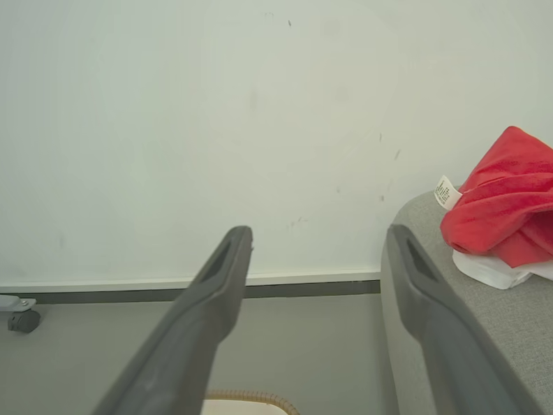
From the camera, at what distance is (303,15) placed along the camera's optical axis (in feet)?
1.80

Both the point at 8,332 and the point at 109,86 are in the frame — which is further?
the point at 8,332

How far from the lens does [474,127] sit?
56.0 cm

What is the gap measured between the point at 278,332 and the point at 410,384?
422 millimetres

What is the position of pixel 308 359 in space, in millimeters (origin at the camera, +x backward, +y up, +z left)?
(-634, -293, -60)

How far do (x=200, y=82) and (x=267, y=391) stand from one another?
559 mm

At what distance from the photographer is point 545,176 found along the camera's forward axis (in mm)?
239

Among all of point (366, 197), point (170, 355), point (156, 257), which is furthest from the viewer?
point (156, 257)

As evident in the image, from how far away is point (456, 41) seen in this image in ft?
1.69

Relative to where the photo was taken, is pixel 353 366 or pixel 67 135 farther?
pixel 67 135

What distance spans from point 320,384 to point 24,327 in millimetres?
698

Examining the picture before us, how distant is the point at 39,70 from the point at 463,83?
2.469ft

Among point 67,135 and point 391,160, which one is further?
point 67,135

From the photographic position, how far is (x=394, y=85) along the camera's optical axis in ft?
1.84

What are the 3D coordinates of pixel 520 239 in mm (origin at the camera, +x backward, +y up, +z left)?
(-247, -26, -199)

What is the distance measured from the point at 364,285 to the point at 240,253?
0.69m

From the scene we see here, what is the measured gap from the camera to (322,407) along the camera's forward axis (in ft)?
1.77

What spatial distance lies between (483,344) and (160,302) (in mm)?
888

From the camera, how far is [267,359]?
0.66 metres

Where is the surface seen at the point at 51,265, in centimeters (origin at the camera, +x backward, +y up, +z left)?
(-87.4, -13.9, 53.3)

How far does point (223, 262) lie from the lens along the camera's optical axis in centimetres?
9.6

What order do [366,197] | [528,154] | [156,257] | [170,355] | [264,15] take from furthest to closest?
1. [156,257]
2. [366,197]
3. [264,15]
4. [528,154]
5. [170,355]

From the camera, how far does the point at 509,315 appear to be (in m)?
0.25
